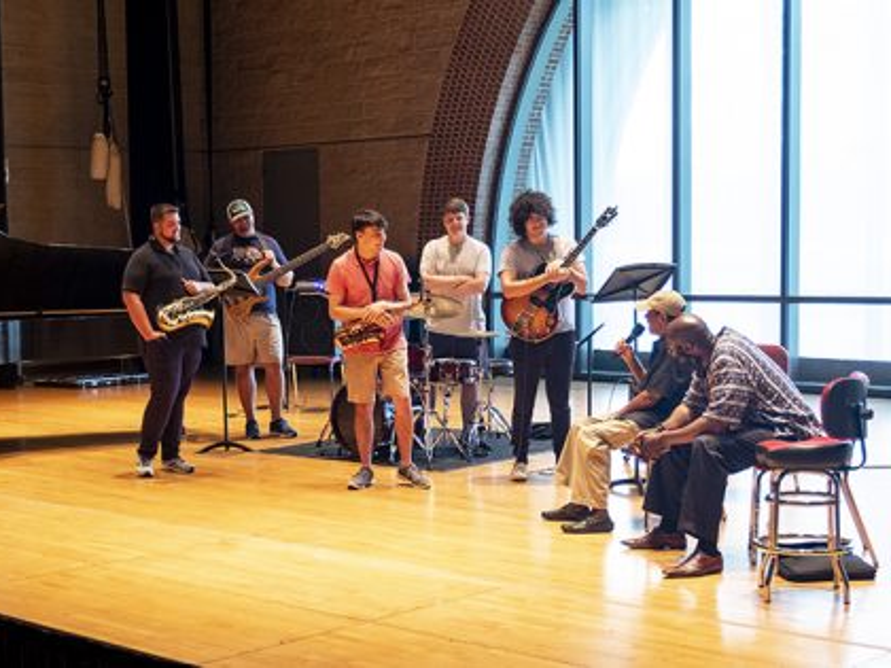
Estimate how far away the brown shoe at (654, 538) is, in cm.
719.1
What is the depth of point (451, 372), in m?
9.688
